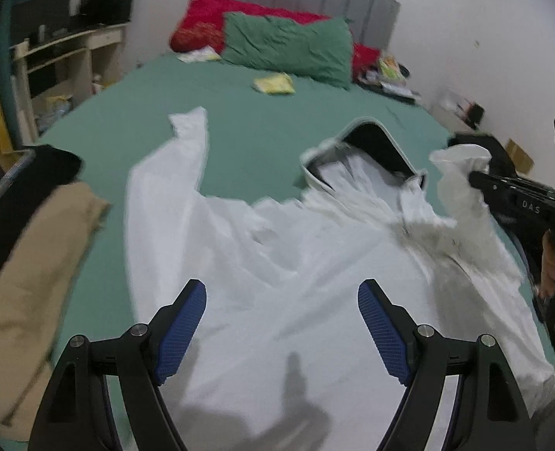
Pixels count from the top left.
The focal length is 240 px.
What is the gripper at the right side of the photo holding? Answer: It is holding part of a white garment.
which one closer to camera, the hood at 366,150 or the small yellow packet at 274,83? Answer: the hood
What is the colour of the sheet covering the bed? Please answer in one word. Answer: Green
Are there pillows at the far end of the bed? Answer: Yes, there are pillows at the far end of the bed.
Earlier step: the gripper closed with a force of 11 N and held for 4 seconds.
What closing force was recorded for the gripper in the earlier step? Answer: The recorded closing force was 11 N.
